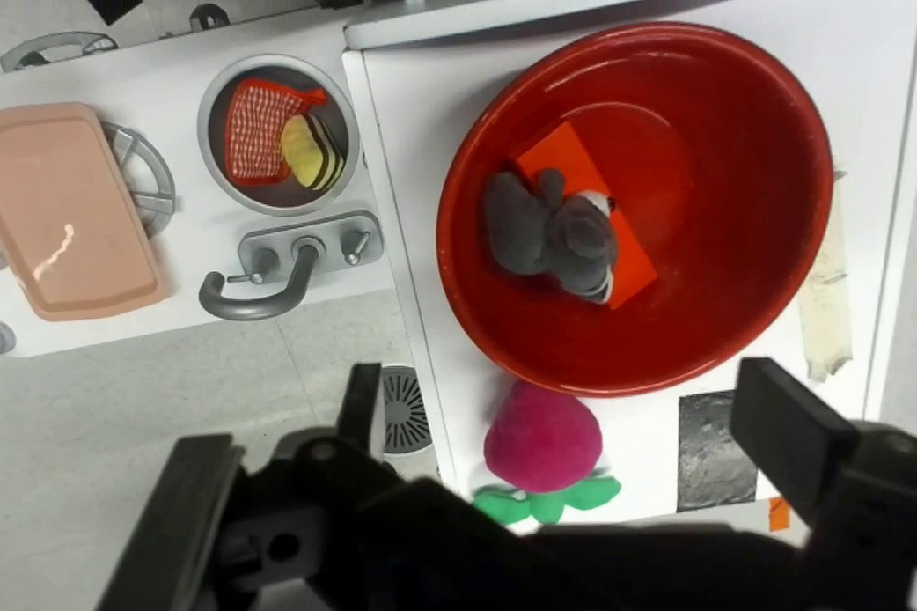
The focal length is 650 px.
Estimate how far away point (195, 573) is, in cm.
8.6
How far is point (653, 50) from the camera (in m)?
0.24
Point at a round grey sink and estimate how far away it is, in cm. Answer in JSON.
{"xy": [278, 209], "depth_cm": 68.9}
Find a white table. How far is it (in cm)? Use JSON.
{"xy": [156, 89], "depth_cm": 63.6}
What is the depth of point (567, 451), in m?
0.33
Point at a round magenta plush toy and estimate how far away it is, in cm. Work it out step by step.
Position in the image: (543, 439)
Edges: (494, 416), (594, 466)
Apparent span = sqrt((594 - 494)^2 + (466 - 416)^2) = 112 px
True span ≈ 5.9 cm
Depth = focal length * true span / apparent span = 650 * 5.9 / 112 = 34.2 cm
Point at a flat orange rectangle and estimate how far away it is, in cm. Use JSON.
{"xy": [632, 275], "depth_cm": 31.0}
